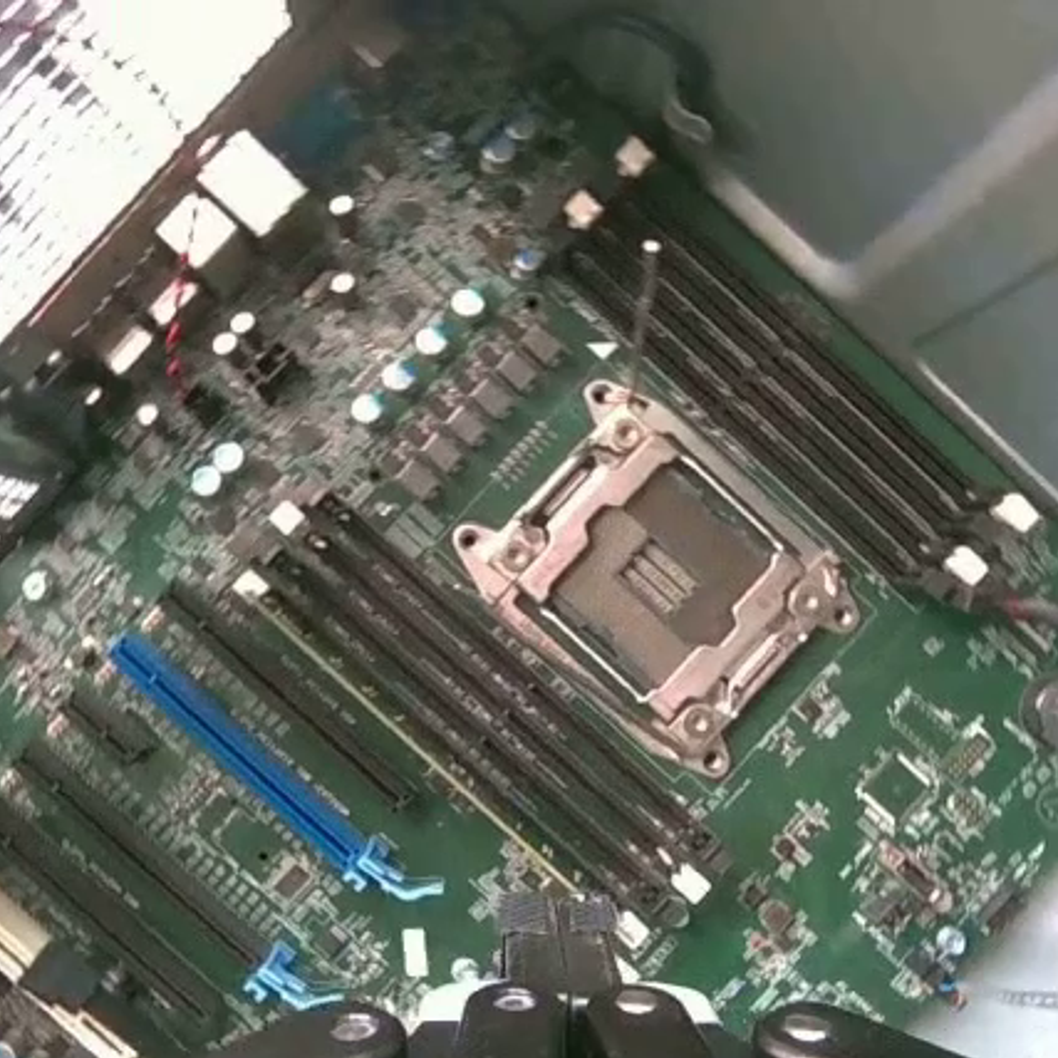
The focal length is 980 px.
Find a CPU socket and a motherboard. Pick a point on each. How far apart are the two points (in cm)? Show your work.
CPU socket: at (647, 571), depth ≈ 27.8 cm
Motherboard: at (511, 556), depth ≈ 27.4 cm
Gap in the image plane ≈ 3.9 cm
Depth gap = 27.8 − 27.4 = 0.4 cm
Distance = √(gap in the image plane² + depth gap²) = √(3.9² + 0.4²) = 3.9 cm
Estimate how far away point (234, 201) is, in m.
0.248
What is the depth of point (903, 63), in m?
0.192
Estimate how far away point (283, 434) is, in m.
0.278
